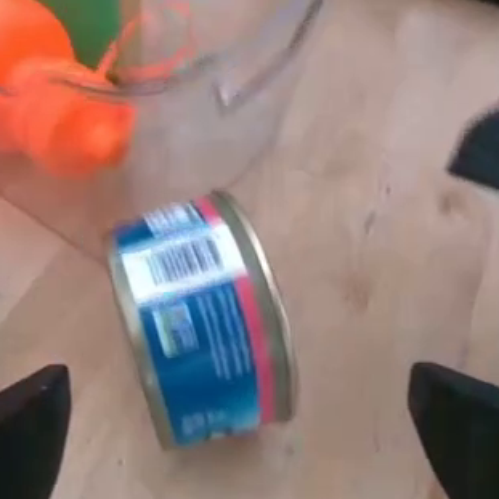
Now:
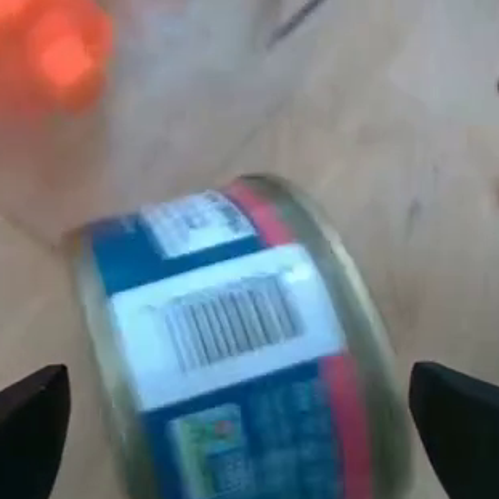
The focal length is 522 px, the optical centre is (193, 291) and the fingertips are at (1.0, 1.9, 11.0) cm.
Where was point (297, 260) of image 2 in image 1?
[222, 232]
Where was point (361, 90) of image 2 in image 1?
[328, 139]
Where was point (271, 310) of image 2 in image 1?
[204, 254]
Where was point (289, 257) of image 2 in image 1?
[218, 231]
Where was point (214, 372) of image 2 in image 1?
[173, 285]
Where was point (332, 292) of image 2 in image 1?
[241, 248]
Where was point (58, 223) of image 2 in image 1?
[99, 237]
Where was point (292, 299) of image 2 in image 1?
[216, 248]
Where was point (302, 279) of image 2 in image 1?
[223, 241]
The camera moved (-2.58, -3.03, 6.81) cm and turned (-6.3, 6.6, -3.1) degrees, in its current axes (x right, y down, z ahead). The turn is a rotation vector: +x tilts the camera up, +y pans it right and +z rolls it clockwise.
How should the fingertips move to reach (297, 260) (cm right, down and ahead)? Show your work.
In image 1: (222, 232)
Lens distortion: small
With the camera's turn undone = (222, 232) rotated by (6.3, -6.6, 3.1) degrees = (167, 173)
Parallax in x = 167 - 297 = -130 px
Pixels from centre = 167 - 193 = -26 px
Depth = (focal length × move right - pixels from centre × move ahead) / parallax = (522 × (-2.58) - (-26) × 6.81) / (-130) = (-1346.76 - (-177.06)) / (-130) = -1169.7 / (-130) = 9.0 cm
Right of the camera = (x - centre x) × depth / focal length = (297 - 193) × 9.0 / 522 = 1.8 cm
Down from the camera = (y - centre y) × depth / focal length = (260 - 291) × 9.0 / 522 = -0.5 cm
From the fingertips = (right, down, depth) - fingertips = (1.8, -0.5, 9.0) - (1.0, 1.9, 11.0) = (0.8, -2.4, -2.0) cm
Between the fingers? no
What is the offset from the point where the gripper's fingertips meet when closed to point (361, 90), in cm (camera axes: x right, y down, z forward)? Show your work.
In image 1: (328, 139)
Lens distortion: small
With the camera's turn undone = (328, 139) rotated by (6.3, -6.6, 3.1) degrees = (279, 85)
Parallax in x = 279 - 361 = -82 px
Pixels from centre = 279 - 193 = 86 px
Depth = (focal length × move right - pixels from centre × move ahead) / parallax = (522 × (-2.58) - 86 × 6.81) / (-82) = (-1346.76 - 585.66) / (-82) = -1932.42 / (-82) = 23.6 cm
Right of the camera = (x - centre x) × depth / focal length = (361 - 193) × 23.6 / 522 = 7.6 cm
Down from the camera = (y - centre y) × depth / focal length = (90 - 291) × 23.6 / 522 = -9.1 cm
From the fingertips = (right, down, depth) - fingertips = (7.6, -9.1, 23.6) - (1.0, 1.9, 11.0) = (6.6, -11.0, 12.6) cm
Between the fingers? no
